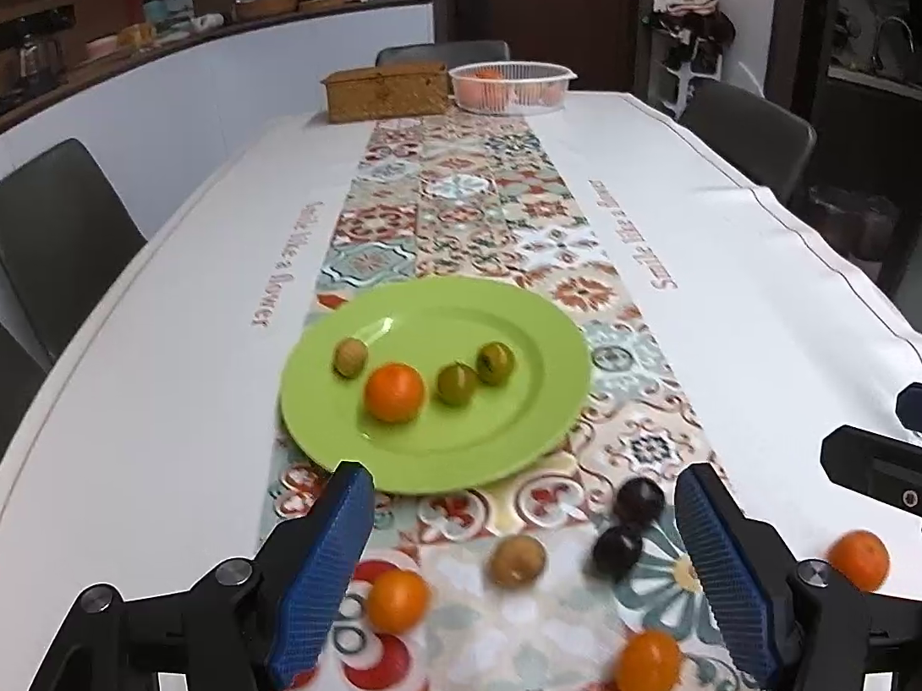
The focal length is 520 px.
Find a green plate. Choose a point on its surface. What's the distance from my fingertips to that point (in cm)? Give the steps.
Where the fingertips would meet: at (523, 471), depth ≈ 13.1 cm
Green plate: at (429, 323), depth ≈ 42.0 cm
Forward = object depth - fingertip depth = 42.0 - 13.1 = 28.9 cm
Right of the fingertips ≈ -7.7 cm
Down from the fingertips ≈ -4.4 cm
Straight-line distance = √(forward² + right² + down²) = √(28.9² + (-7.7)² + (-4.4)²) = 30.2 cm
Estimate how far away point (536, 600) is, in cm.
24.5
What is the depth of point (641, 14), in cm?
200.0
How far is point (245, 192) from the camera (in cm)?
69.9
